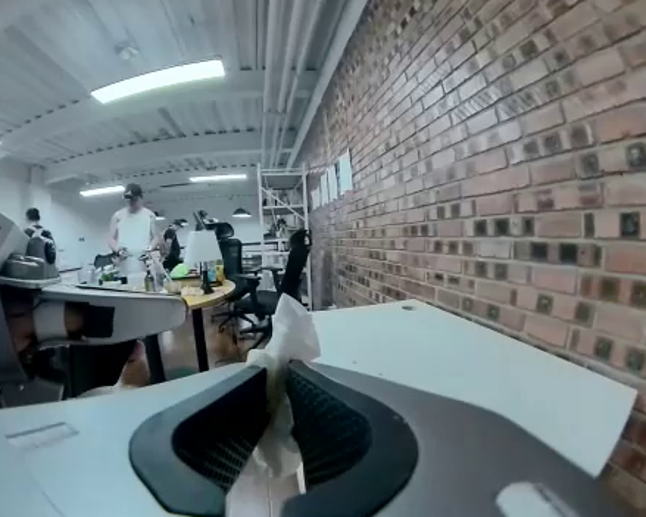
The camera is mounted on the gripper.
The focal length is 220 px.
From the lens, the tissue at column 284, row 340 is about 11.0 cm away.
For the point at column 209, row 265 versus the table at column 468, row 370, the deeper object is the point at column 209, row 265.
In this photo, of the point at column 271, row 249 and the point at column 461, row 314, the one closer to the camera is the point at column 461, row 314.
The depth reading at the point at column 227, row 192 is 379.4 cm.
